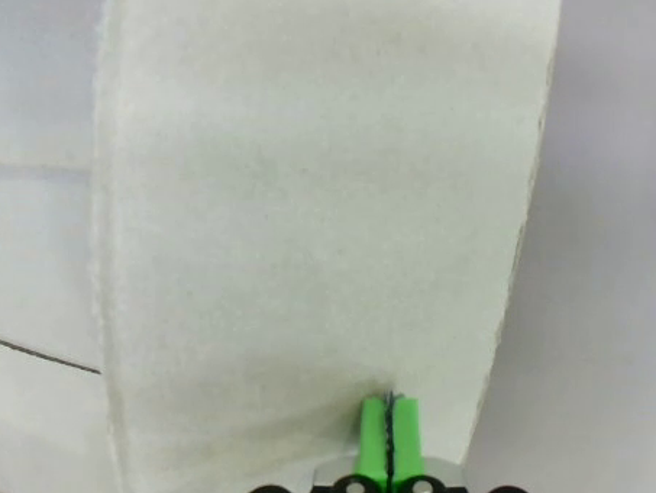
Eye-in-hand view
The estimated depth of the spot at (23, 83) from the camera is 20 cm.
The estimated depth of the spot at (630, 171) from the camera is 18 cm.
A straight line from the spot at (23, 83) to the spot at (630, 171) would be 26 cm long.
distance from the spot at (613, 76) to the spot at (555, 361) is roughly 12 cm
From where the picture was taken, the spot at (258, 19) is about 10 cm away.
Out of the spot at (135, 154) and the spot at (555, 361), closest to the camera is the spot at (135, 154).
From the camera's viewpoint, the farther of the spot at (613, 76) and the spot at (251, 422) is the spot at (613, 76).
